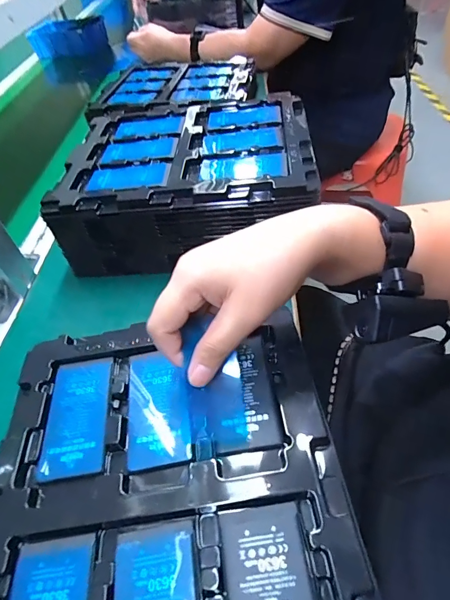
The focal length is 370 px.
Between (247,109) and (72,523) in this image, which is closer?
(72,523)

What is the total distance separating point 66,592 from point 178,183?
322 millimetres

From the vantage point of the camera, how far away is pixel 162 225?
37.4 centimetres

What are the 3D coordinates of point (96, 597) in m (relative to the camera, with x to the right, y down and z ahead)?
(-0.067, 0.156, 0.195)

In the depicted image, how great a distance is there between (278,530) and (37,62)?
1.286 meters

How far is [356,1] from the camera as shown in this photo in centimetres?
74.7

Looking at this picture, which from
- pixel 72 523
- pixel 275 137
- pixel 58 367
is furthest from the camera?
pixel 275 137

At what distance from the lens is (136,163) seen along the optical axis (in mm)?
411

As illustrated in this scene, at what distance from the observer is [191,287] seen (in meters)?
0.216

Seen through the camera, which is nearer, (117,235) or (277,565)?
(277,565)

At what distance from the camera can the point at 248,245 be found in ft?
0.759

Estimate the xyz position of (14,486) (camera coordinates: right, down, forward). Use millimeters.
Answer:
(-134, 119, 236)

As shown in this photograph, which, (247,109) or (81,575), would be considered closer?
(81,575)

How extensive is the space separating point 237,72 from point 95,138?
0.361 metres

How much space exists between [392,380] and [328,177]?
2.591 ft

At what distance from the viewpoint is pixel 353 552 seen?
19.3 cm

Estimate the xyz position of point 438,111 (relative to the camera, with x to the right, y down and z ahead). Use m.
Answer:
(1.198, -1.061, 2.089)

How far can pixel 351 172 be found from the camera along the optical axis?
1.068m

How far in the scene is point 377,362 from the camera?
1.349ft

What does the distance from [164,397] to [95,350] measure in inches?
2.86

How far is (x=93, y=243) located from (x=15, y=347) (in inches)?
5.17

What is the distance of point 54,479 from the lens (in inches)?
9.41

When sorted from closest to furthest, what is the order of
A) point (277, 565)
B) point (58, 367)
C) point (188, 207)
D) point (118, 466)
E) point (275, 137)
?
1. point (277, 565)
2. point (118, 466)
3. point (58, 367)
4. point (188, 207)
5. point (275, 137)
